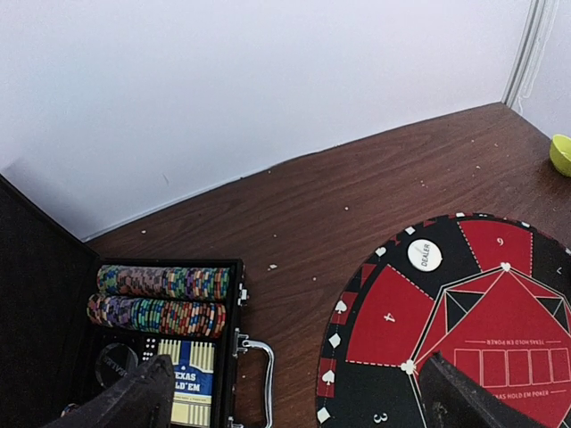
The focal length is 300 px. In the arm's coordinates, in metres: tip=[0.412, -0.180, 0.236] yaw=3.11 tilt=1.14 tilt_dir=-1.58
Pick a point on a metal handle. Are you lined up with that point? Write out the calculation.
Metal handle: at (244, 343)
Where the gripper would land if lowered vertically: (307, 416)
Error right in the image ≈ -0.064 m
Error up in the image ≈ 0.073 m
Image right, in the arm's axes = (cos(yaw), sin(yaw)) = (cos(3.11), sin(3.11)) = (-1.000, 0.032)
Image up, in the arm's axes = (-sin(yaw), cos(yaw)) = (-0.032, -1.000)
Move = error right × image right + error up × image up = -0.064 × (-1.000, 0.032) + 0.073 × (-0.032, -1.000) = (0.062, -0.075) m
Target = tip + move = (0.412, -0.180) + (0.062, -0.075) = (0.474, -0.255) m
Length of the move = √(0.062² + (-0.075)²) = 0.097 m
Lined up (within 0.02 m)? 0.097 ≥ 0.02, so no
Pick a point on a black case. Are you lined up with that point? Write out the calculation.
Black case: at (48, 271)
Where the gripper would land if lowered vertically: (307, 416)
Error right in the image ≈ -0.308 m
Error up in the image ≈ 0.111 m
Image right, in the arm's axes = (cos(yaw), sin(yaw)) = (cos(3.11), sin(3.11)) = (-1.000, 0.032)
Image up, in the arm's axes = (-sin(yaw), cos(yaw)) = (-0.032, -1.000)
Move = error right × image right + error up × image up = -0.308 × (-1.000, 0.032) + 0.111 × (-0.032, -1.000) = (0.304, -0.121) m
Target = tip + move = (0.412, -0.180) + (0.304, -0.121) = (0.716, -0.301) m
Length of the move = √(0.304² + (-0.121)²) = 0.327 m
Lined up (within 0.02 m)? 0.327 ≥ 0.02, so no
